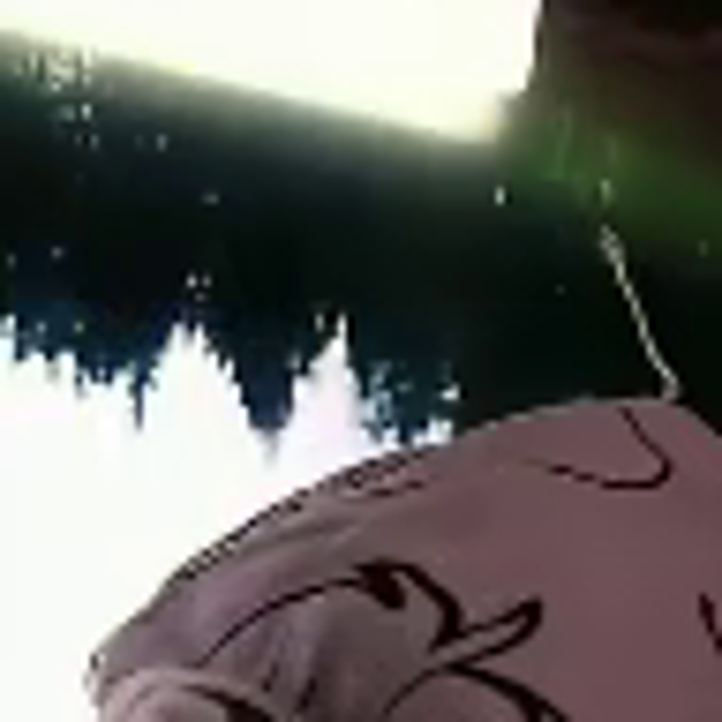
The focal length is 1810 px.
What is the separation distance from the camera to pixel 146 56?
36.4 centimetres

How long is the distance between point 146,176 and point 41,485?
0.065 m

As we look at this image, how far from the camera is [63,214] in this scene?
1.161 feet

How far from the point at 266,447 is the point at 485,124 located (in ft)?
0.280

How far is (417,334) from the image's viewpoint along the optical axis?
0.385 m

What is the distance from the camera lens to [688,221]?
41.7 cm

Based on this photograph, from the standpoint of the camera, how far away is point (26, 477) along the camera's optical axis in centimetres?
34.5

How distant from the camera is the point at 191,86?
0.368m

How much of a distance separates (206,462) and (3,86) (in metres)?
0.083

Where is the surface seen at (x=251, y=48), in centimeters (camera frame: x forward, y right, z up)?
(37.4, -2.2, 6.3)

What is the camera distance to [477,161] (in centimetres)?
39.5

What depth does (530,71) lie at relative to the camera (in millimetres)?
402

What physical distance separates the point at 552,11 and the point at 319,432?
0.106 metres

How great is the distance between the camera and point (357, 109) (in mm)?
384

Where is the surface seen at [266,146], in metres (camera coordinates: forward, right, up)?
(0.374, -0.019, 0.043)

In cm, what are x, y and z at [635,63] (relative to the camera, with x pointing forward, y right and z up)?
(41.4, 5.9, 6.4)

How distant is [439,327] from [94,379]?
0.254 feet

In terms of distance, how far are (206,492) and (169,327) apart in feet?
0.111
